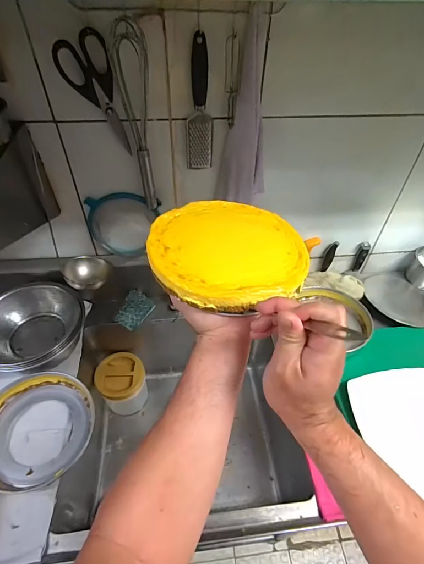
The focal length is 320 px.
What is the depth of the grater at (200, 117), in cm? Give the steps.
Edges: (200, 30), (199, 170)
Real size ≈ 27.2 cm
Size in pixels = √((200 − 199)² + (170 − 30)²) = 140 px
Distance from the camera = focal length × real size ÷ size in pixels = 320 × 27.2 ÷ 140 = 62.2 cm
